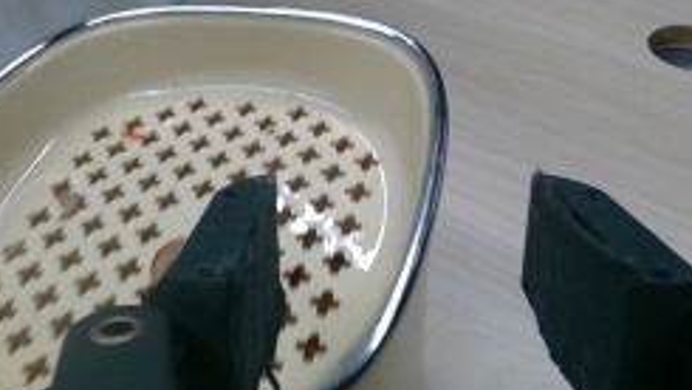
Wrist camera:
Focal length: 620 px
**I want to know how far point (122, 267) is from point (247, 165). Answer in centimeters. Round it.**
Looks like 5 cm.

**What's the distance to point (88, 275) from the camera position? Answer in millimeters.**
The depth is 168 mm.

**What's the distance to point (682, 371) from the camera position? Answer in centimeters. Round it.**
The depth is 7 cm.

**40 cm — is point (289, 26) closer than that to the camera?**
Yes

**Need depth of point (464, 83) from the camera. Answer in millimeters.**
It's roughly 374 mm from the lens.

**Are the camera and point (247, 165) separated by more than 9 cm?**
Yes

